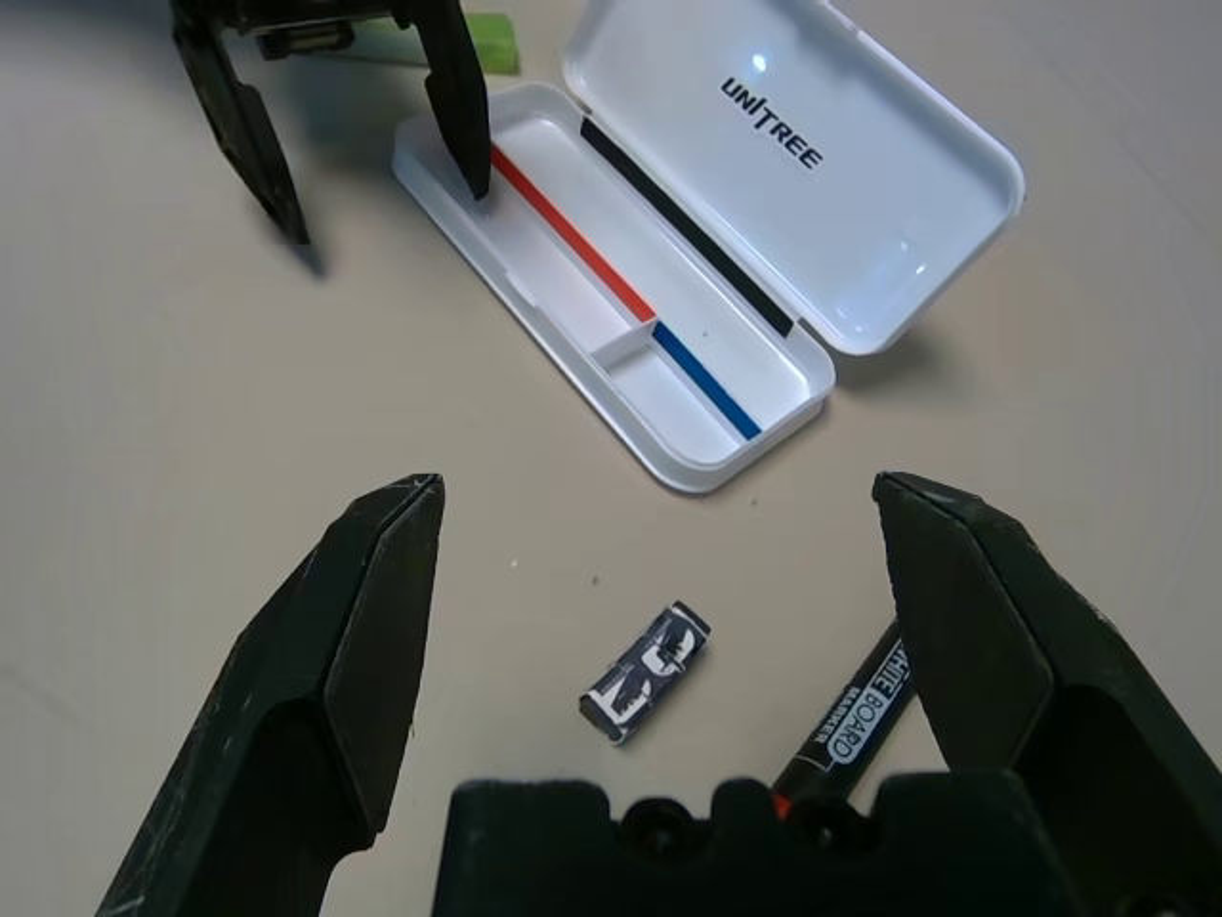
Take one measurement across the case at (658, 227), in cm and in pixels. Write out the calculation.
Physical size ≈ 15.5 cm
Endpoints: (532, 336), (874, 42)
Apparent size = √((874 − 532)² + (336 − 42)²) = 451 px
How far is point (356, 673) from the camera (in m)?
0.08
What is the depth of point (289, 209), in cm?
26.2
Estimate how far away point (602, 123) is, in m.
0.32
